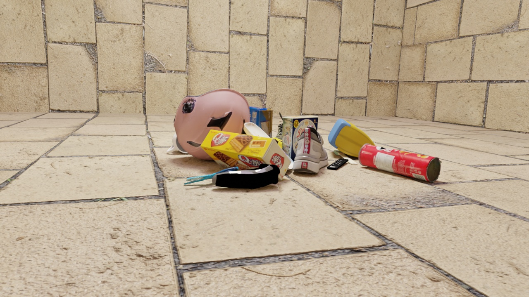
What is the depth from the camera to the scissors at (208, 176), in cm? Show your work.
Edge pixels: (186, 181), (238, 168)
Actual size across the line of sight ≈ 12.7 cm
Apparent size = sqrt((238 - 186)^2 + (181 - 168)^2) = 54 px
Focal length ≈ 380 px
Depth = focal length * actual size / apparent size = 380 * 12.7 / 54 = 89.4 cm
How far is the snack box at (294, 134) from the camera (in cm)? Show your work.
Edge pixels: (293, 115), (293, 159)
Actual size across the line of sight ≈ 14.6 cm
Apparent size = 159 - 115 = 44 px
Depth = focal length * actual size / apparent size = 380 * 14.6 / 44 = 126.1 cm
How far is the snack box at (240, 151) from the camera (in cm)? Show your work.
Edge pixels: (202, 142), (291, 163)
Actual size across the line of sight ≈ 24.5 cm
Apparent size = sqrt((291 - 202)^2 + (163 - 142)^2) = 91 px
Depth = focal length * actual size / apparent size = 380 * 24.5 / 91 = 102.3 cm
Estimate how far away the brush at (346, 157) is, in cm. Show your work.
Edge pixels: (333, 150), (356, 165)
Actual size across the line of sight ≈ 9.5 cm
Apparent size = sqrt((356 - 333)^2 + (165 - 150)^2) = 27 px
Depth = focal length * actual size / apparent size = 380 * 9.5 / 27 = 133.7 cm
